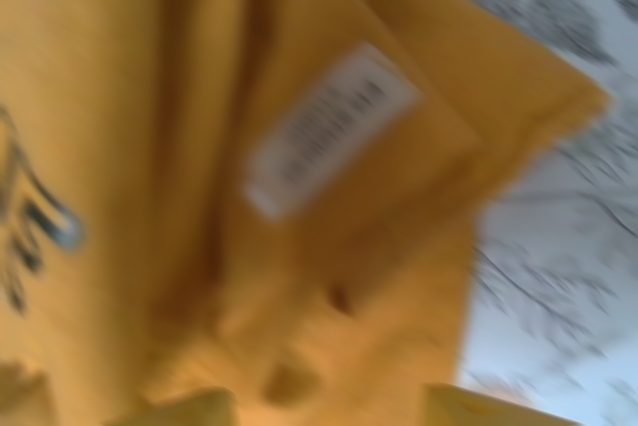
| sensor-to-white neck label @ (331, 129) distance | 98 millimeters |
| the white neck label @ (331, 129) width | 17 millimeters |
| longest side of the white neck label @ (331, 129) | 39 millimeters |
